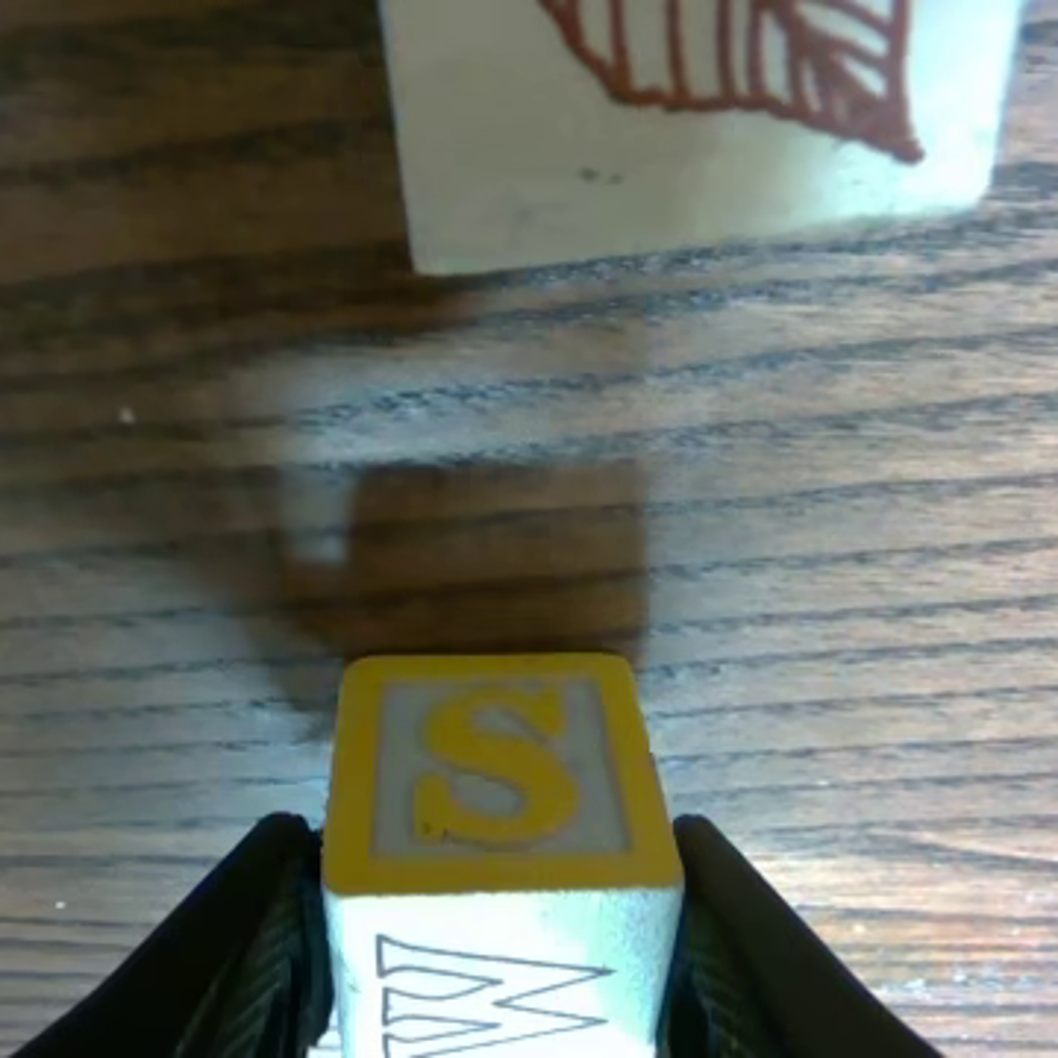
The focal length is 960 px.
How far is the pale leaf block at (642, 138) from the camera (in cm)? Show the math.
Real span ≈ 3.0 cm
Edges: (398, 138), (1000, 138)
Span in the image = 1000 - 398 = 602 px
Depth = focal length × real span / span in the image = 960 × 3.0 / 602 = 4.8 cm
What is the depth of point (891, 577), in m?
0.099
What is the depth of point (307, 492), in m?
0.090
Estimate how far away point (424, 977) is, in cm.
7.9
